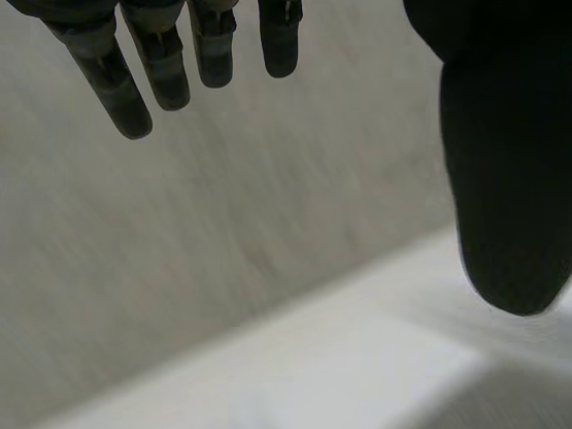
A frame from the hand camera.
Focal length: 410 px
farther from camera: pixel 25,90 or pixel 268,158?
A. pixel 268,158
B. pixel 25,90
Answer:
A. pixel 268,158
Tell me how far into the scene pixel 226,220 sits, measured from the camera.
A. 33.3 cm
B. 68.3 cm
C. 287.6 cm
D. 140.2 cm
Answer:
B. 68.3 cm
Would you say pixel 197,100 sits under 30 cm away from the camera?
A. Yes
B. No
Answer:
B. No
Of pixel 287,192 and pixel 14,217, which one is farther from the camera?
A. pixel 14,217
B. pixel 287,192
Answer:
B. pixel 287,192
